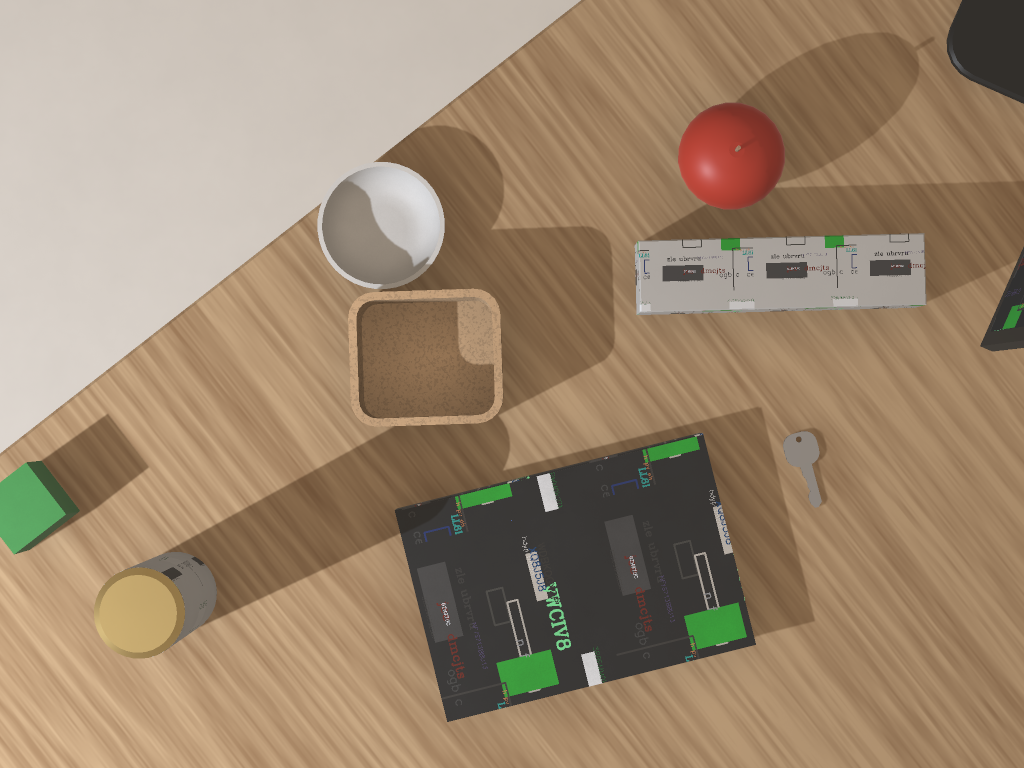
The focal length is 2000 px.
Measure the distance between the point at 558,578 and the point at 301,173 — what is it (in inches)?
37.41

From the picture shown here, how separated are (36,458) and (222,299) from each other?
15.8cm

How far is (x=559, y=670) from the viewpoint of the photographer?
126.8cm

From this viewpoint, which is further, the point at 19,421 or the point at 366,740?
the point at 19,421

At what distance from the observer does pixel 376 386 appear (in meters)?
1.291

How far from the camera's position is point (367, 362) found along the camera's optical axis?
1291 mm

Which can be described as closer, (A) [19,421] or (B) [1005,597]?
(B) [1005,597]

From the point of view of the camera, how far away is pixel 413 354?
129.1cm

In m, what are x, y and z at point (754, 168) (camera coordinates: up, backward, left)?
(0.133, -1.236, -0.150)

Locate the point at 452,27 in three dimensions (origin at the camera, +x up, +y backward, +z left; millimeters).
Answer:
(378, -2119, 63)

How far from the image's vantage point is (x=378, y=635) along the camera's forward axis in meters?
1.292

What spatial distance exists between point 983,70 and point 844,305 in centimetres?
18.2

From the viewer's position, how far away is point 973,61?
1286 millimetres

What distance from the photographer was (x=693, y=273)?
4.119 ft

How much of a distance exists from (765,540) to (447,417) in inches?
8.82

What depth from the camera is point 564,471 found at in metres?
1.270

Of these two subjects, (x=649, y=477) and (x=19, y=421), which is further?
(x=19, y=421)
